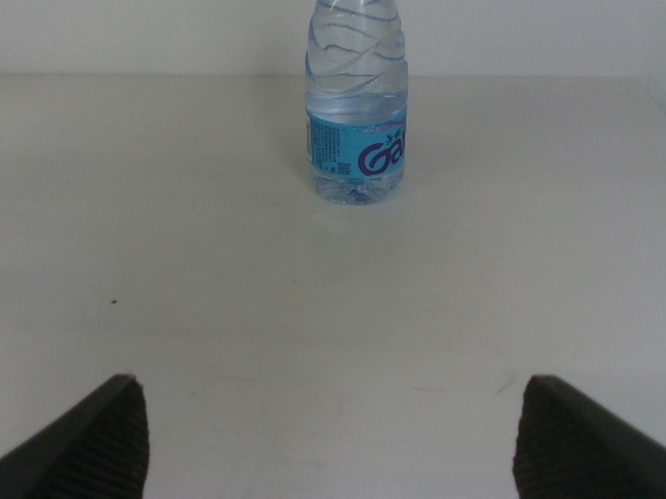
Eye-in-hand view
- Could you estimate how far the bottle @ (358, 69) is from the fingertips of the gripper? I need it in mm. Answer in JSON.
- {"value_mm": 298}
